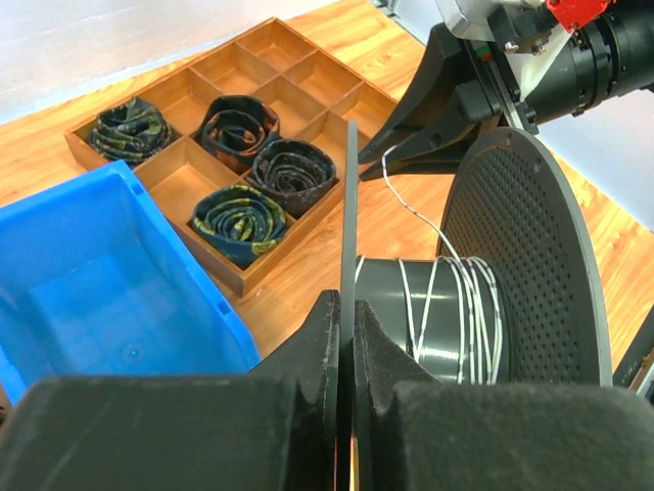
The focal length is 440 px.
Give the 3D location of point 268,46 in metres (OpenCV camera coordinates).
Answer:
(-0.088, -0.300, 0.671)

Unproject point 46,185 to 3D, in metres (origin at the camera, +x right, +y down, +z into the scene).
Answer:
(-0.311, -0.066, 0.503)

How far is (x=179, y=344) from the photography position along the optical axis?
1.444 ft

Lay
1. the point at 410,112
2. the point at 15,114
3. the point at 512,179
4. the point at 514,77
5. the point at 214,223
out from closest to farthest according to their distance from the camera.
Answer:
1. the point at 512,179
2. the point at 514,77
3. the point at 410,112
4. the point at 214,223
5. the point at 15,114

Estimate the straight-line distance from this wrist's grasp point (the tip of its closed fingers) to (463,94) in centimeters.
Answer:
14.0

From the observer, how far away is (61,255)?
43.2 centimetres

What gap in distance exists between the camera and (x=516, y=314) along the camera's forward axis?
0.487 ft

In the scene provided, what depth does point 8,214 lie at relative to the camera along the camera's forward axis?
14.20 inches

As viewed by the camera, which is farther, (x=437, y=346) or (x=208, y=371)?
(x=208, y=371)

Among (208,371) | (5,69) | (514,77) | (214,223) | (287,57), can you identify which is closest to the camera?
(514,77)

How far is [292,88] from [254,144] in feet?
0.416

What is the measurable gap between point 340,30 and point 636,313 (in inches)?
24.90

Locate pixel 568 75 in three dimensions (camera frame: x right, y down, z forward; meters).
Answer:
(0.132, -0.093, 0.234)

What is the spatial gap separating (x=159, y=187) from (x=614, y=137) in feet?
2.268

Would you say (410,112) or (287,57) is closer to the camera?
(410,112)

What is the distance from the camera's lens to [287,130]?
60.7 cm

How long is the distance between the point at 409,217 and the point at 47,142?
1.466 ft

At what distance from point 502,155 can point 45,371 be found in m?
0.391

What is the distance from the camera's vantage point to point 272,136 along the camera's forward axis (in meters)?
0.509

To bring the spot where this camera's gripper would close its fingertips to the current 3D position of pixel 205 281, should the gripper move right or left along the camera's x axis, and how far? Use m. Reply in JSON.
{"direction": "left", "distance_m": 0.104}

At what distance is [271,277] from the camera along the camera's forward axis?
0.499 meters

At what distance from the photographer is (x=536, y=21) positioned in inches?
7.22

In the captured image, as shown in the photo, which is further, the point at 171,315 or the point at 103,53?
the point at 103,53

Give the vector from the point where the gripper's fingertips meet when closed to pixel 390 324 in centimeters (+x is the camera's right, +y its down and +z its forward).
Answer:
(1.7, 0.9, 1.3)

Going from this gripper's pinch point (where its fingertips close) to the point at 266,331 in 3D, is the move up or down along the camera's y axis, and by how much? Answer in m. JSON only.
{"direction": "down", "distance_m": 0.071}

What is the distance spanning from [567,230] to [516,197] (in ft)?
0.108

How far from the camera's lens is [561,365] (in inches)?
4.79
